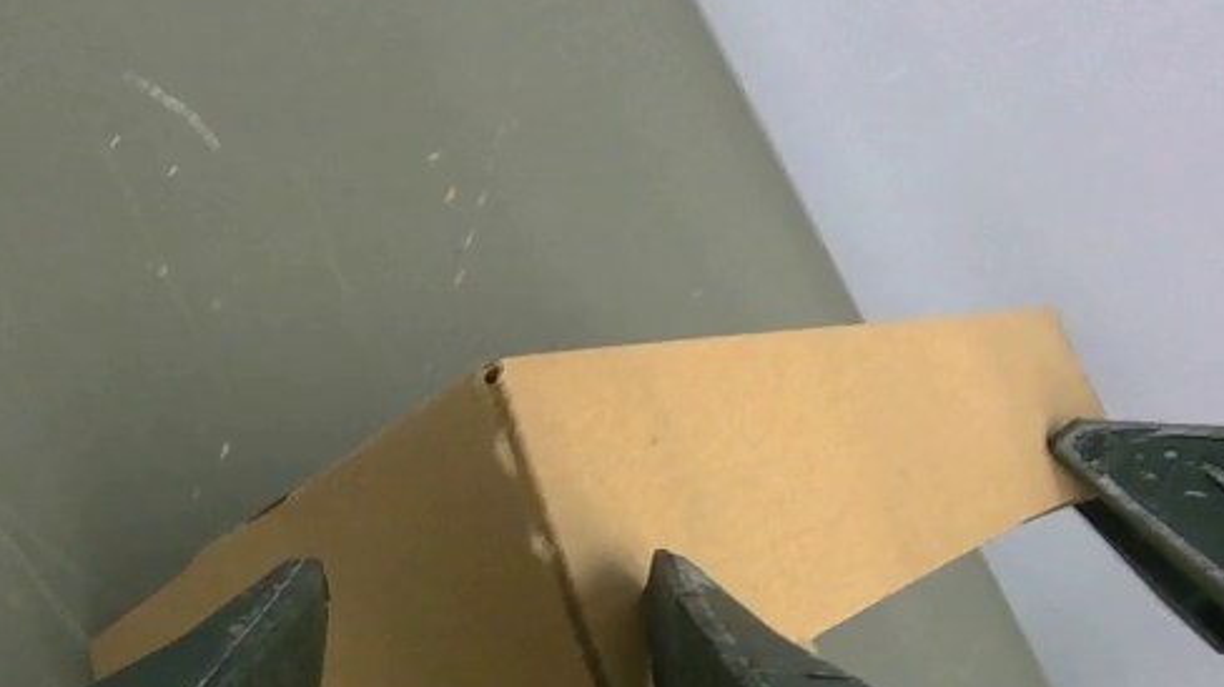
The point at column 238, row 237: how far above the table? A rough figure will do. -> It's 0 cm up.
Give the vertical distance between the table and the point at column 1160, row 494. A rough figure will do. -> Its height is 20 cm.
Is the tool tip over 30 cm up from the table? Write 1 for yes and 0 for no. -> 0
